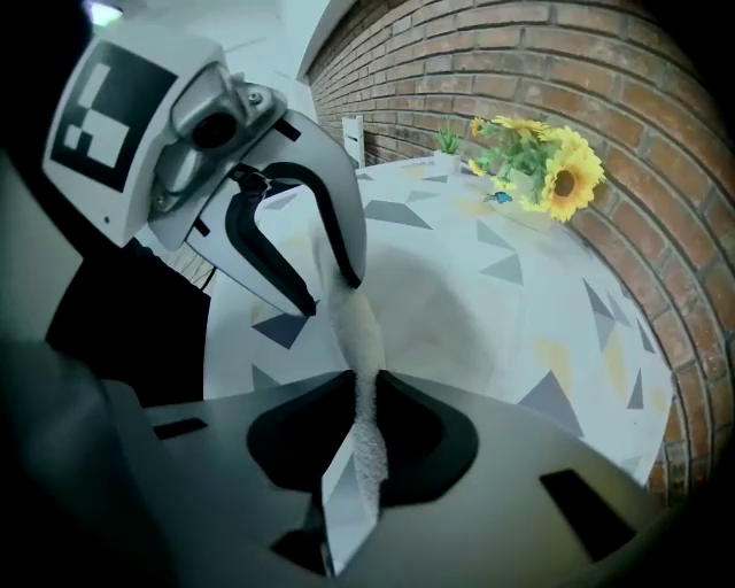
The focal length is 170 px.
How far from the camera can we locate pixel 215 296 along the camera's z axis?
203mm

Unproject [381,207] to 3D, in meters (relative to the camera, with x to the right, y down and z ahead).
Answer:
(0.021, -0.140, 0.275)

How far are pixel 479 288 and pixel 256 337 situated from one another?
24.2 cm

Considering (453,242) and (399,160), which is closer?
(453,242)

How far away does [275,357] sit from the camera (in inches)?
5.82

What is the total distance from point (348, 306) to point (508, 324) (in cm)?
15.3

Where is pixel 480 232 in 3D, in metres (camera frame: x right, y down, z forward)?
(0.159, -0.084, 0.218)

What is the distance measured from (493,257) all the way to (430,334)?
13.7cm

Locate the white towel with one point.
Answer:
[371,458]

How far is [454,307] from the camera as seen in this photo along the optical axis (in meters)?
0.159

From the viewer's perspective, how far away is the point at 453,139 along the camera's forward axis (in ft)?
0.946

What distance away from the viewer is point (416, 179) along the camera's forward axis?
0.331 m

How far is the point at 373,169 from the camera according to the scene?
0.389 metres

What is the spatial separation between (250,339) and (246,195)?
0.146m

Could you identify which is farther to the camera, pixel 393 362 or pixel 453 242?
pixel 453 242

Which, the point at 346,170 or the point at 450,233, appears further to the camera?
the point at 450,233

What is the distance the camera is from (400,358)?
138mm

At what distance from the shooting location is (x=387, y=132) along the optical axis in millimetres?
595
